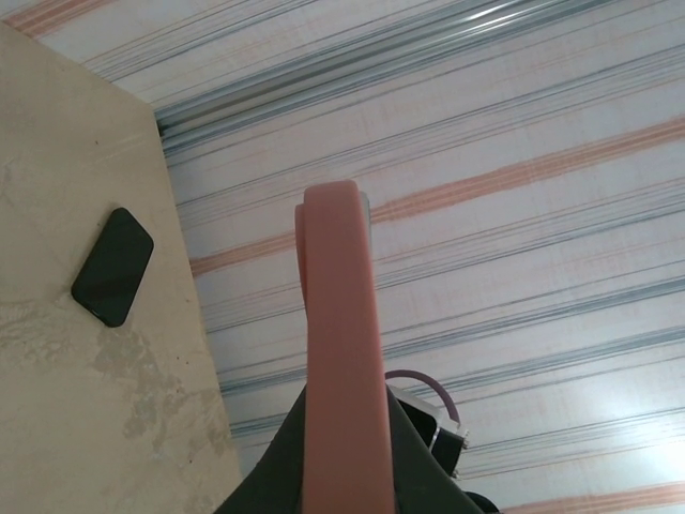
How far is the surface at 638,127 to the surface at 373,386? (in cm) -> 75.8
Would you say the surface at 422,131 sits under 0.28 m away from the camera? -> No.
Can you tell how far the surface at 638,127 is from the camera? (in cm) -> 63.3
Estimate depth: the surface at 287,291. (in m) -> 0.725
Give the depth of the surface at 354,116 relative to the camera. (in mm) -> 706
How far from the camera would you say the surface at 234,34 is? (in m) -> 0.572
